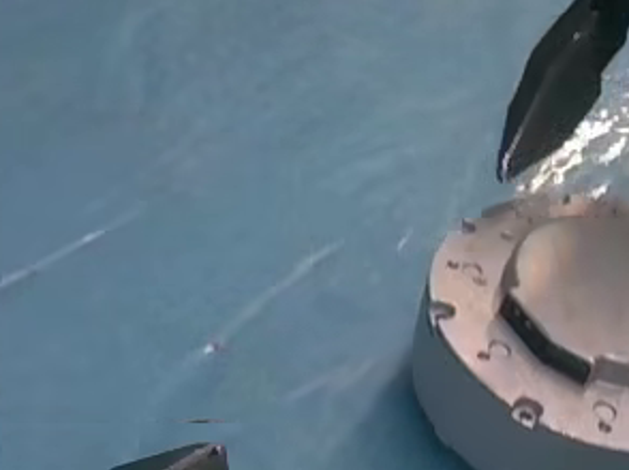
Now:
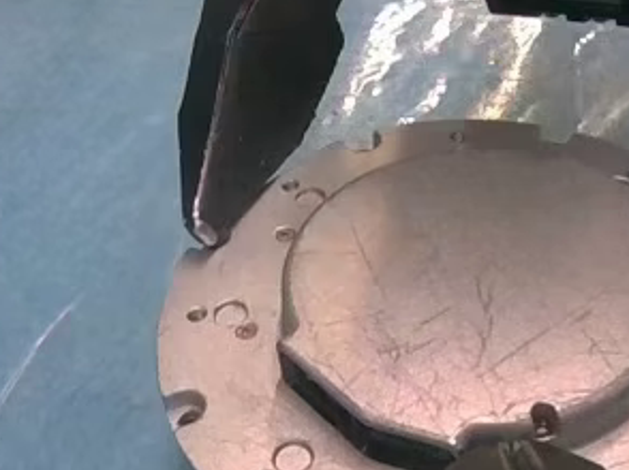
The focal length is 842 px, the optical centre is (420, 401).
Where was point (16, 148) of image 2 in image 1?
[316, 143]
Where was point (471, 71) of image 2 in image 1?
[628, 184]
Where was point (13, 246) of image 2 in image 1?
[307, 200]
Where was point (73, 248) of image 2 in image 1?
[343, 213]
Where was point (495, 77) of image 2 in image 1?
out of view
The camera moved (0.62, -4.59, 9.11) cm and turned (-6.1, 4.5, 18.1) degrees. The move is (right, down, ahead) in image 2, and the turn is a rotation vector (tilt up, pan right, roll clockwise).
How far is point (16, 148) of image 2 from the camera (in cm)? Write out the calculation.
Same point in image 1: (316, 143)
Lens distortion: too large to triangulate
Depth ≈ 21.3 cm
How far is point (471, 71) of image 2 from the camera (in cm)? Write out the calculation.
Same point in image 1: (628, 184)
Lens distortion: small
Corrected for the turn = (628, 184) rotated by (6.1, -4.5, -18.1) degrees = (473, 45)
Disparity in y = 45 − 71 = -26 px
Pixels from centre = 45 − 401 = -356 px
Depth = (focal length × move down − pixels from centre × move ahead) / disparity = (842 × (-4.59) − (-356) × 9.11) / (-26) = (-3864.78 − (-3243.16)) / (-26) = -621.62 / (-26) = 23.9 cm
